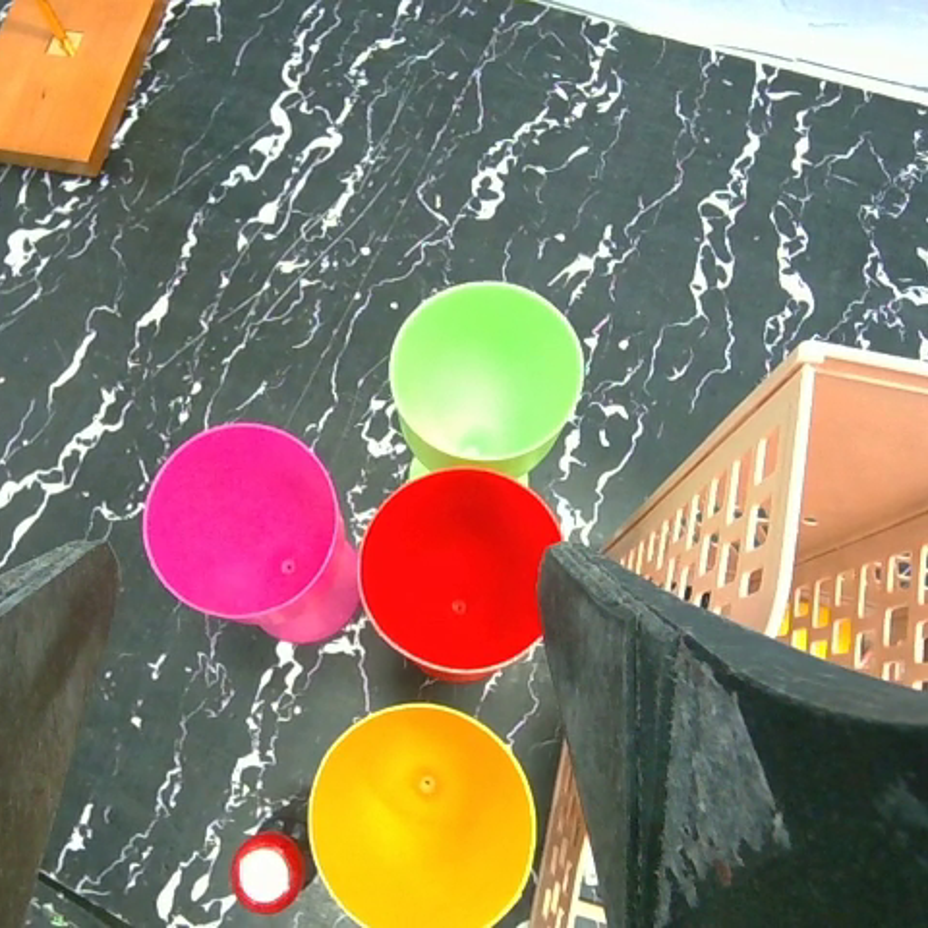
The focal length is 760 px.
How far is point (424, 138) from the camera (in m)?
0.561
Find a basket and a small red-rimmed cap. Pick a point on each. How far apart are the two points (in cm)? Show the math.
Basket: at (816, 522), depth ≈ 31.9 cm
Small red-rimmed cap: at (267, 869), depth ≈ 35.5 cm
Difference in the image plane ≈ 28.9 cm
Depth difference = 35.5 - 31.9 = 3.6 cm
Distance = √(difference in the image plane² + depth difference²) = √(28.9² + 3.6²) = 29.1 cm
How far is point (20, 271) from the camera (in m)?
0.559
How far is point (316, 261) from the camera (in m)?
0.538
